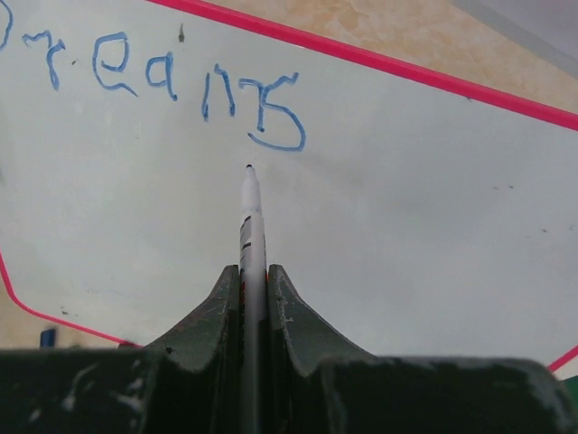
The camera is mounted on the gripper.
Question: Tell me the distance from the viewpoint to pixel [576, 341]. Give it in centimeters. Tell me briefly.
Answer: The estimated depth of pixel [576, 341] from the camera is 25.0 centimeters.

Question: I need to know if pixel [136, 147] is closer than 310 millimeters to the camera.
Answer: yes

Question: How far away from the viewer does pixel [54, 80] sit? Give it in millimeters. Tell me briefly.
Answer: Measured from the camera, pixel [54, 80] is 197 millimeters away.

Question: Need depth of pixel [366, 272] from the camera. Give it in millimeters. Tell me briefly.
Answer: The estimated depth of pixel [366, 272] from the camera is 242 millimeters.

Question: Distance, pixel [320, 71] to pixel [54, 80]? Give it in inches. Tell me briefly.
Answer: Measured in 3D, the distance from pixel [320, 71] to pixel [54, 80] is 5.5 inches.

